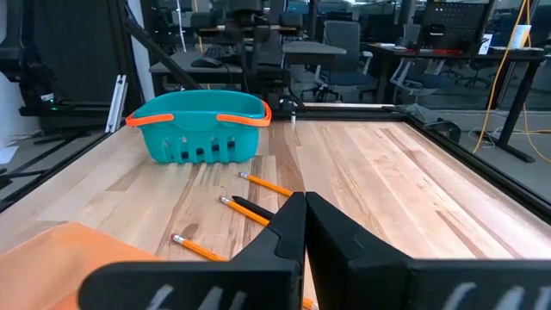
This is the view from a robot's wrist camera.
Question: Estimate the extra distance from the camera to point <300, 63> compared with point <121, 98>.
a) 82.2 centimetres
b) 45.6 centimetres
Answer: b

Question: If you measured straight from point <535, 252> to point <18, 136> with a ruler, what would you get?
a) 412.9 centimetres
b) 198.9 centimetres
c) 286.6 centimetres
d) 594.9 centimetres
Answer: c

Question: How far would I have to move to get from point <30, 81> to point <121, 98> in a straight line?
a) 23.2 centimetres
b) 2.7 centimetres
c) 11.3 centimetres
d) 5.5 centimetres
Answer: a

Question: I'd like to know the distance between point <300, 63> and point <166, 226>.
a) 62.9 centimetres
b) 92.3 centimetres
c) 135.4 centimetres
Answer: b

Question: Out of point <18, 136> and point <535, 252>, which is closer in?
a) point <535, 252>
b) point <18, 136>
Answer: a

Question: Compute the depth of point <30, 81> in camera coordinates.
a) 19.2 centimetres
b) 66.9 centimetres
c) 125.0 centimetres
d) 35.8 centimetres
Answer: b

